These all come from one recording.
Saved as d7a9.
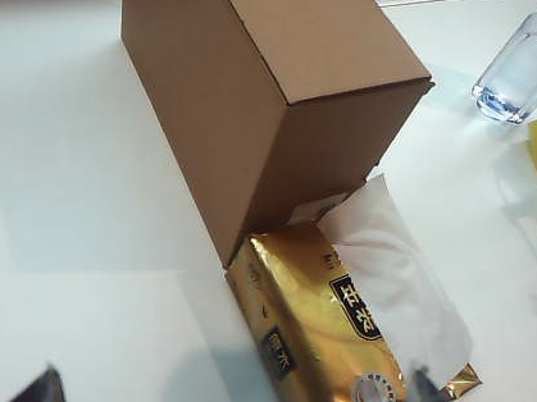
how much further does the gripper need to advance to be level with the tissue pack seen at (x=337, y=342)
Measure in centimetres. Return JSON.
{"answer_cm": 17.1}
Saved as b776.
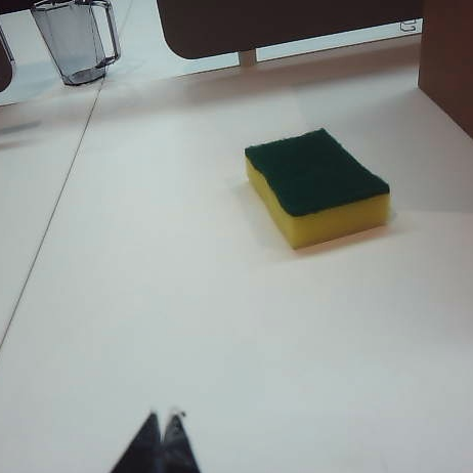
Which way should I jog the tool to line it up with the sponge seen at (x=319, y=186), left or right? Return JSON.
{"answer": "right"}
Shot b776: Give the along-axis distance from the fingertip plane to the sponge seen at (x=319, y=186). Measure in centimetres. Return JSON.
{"answer_cm": 23.3}
